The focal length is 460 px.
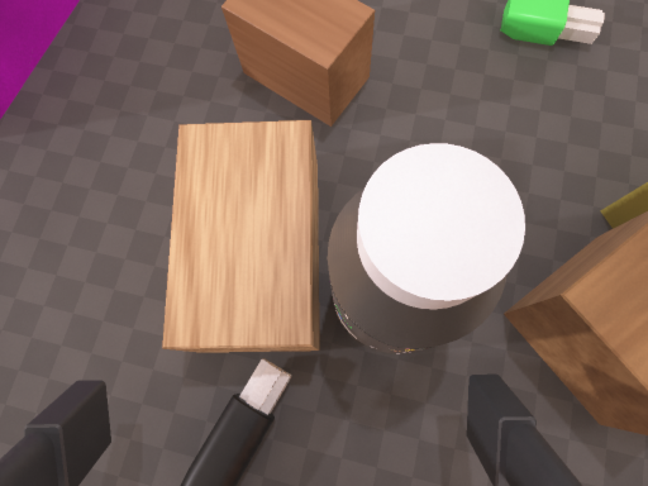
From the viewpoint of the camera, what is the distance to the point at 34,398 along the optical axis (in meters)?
0.173

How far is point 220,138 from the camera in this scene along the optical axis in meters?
0.153

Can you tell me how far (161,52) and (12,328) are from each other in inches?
5.20

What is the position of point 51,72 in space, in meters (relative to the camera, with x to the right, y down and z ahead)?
(-0.124, -0.077, 0.209)

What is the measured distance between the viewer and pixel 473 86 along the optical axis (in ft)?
0.650

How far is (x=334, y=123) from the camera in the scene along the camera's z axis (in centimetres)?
19.7

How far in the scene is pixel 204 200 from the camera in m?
0.148

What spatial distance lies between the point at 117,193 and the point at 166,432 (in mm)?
97

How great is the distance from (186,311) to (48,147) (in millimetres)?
116

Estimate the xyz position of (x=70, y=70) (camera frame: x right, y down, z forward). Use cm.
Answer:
(-11.5, -7.8, 20.9)

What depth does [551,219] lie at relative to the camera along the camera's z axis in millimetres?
182

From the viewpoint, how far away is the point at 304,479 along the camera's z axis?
0.530ft

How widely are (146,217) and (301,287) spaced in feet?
0.283

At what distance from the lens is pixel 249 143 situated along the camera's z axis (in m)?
0.152

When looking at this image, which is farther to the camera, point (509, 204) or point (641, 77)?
point (641, 77)

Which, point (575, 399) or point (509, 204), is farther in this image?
point (575, 399)

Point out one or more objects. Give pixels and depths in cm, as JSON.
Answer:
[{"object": "block", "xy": [244, 239], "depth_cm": 14.4}, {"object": "cube", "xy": [596, 325], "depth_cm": 12.4}, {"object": "plug", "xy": [238, 429], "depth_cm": 15.3}, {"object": "bottle", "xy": [424, 248], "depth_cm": 8.3}]

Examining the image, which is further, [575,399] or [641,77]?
[641,77]
